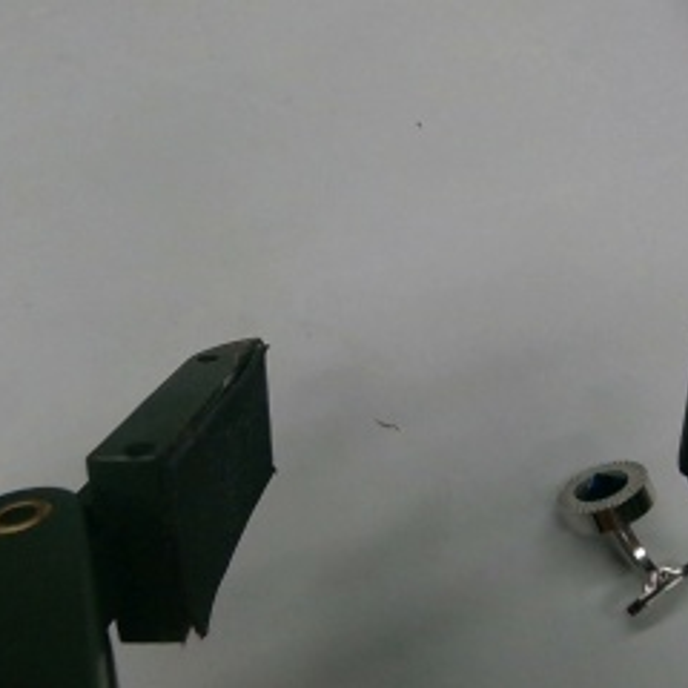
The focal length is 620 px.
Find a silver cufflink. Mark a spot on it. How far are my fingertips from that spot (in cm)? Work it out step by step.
Where the fingertips would meet: pixel (471, 385), depth ~ 11.4 cm
Silver cufflink: pixel (606, 497), depth ~ 11.8 cm
Ahead = object depth - fingertip depth = 11.8 - 11.4 = 0.4 cm
Right of the fingertips ~ 2.6 cm
Down from the fingertips ~ 2.2 cm
Straight-line distance = sqrt(ahead**2 + right**2 + down**2) = sqrt(0.4**2 + 2.6**2 + 2.2**2) = 3.4 cm
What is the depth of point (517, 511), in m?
0.128
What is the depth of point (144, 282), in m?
0.158
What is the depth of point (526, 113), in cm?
18.4
